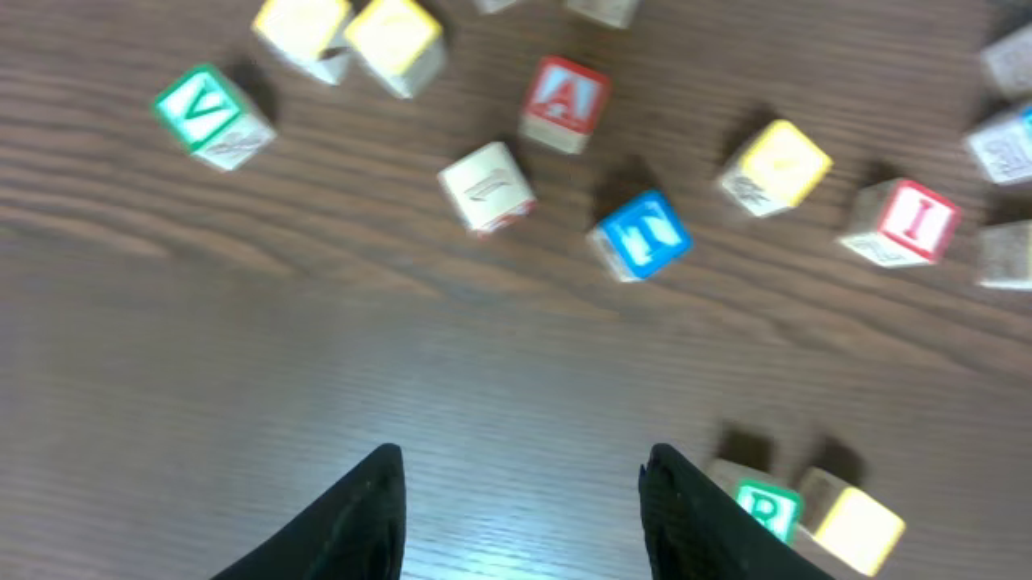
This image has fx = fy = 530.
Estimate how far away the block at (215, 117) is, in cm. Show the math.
True span ~ 3.4 cm
Edge pixels: (185, 148), (241, 92)
Span in pixels = sqrt((241 - 185)**2 + (148 - 92)**2) = 79 px
Depth = focal length * true span / span in pixels = 530 * 3.4 / 79 = 22.8 cm
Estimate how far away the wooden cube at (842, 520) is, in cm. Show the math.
True span ~ 3.0 cm
Edge pixels: (824, 548), (862, 492)
Span in pixels = sqrt((862 - 824)**2 + (548 - 492)**2) = 68 px
Depth = focal length * true span / span in pixels = 530 * 3.0 / 68 = 23.4 cm
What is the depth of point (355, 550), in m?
0.07
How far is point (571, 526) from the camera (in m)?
0.26
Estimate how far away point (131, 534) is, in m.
0.25
